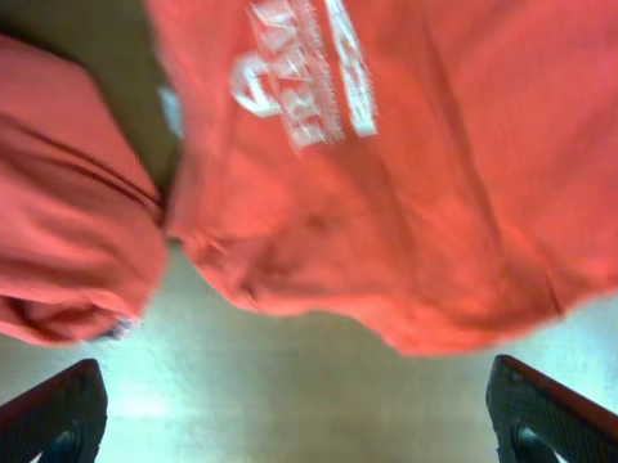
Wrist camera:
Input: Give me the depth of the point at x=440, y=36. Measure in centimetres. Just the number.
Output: 28.2
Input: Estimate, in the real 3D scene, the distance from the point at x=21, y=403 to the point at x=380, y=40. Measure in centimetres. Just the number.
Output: 28.7
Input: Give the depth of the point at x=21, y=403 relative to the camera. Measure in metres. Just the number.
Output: 0.070
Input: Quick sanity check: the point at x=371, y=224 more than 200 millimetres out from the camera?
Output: yep
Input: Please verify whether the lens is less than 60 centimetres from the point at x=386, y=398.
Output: yep
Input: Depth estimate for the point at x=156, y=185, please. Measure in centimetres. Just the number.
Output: 33.4
